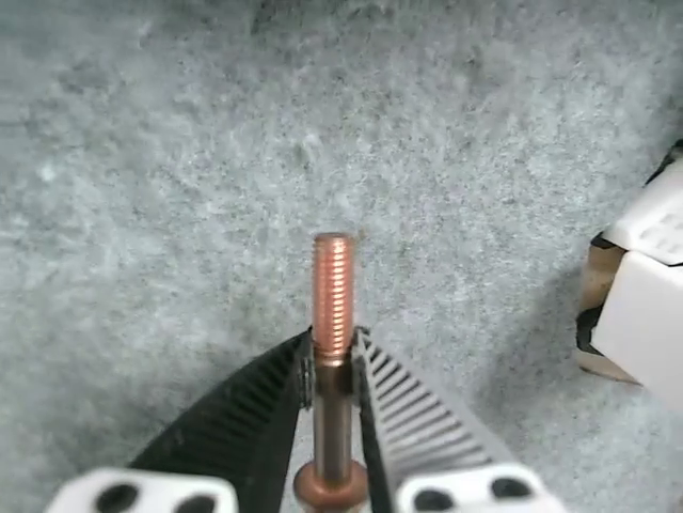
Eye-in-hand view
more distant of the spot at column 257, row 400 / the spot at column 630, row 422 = the spot at column 630, row 422
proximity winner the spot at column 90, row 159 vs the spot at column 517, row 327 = the spot at column 90, row 159
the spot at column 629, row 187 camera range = 23.8 centimeters
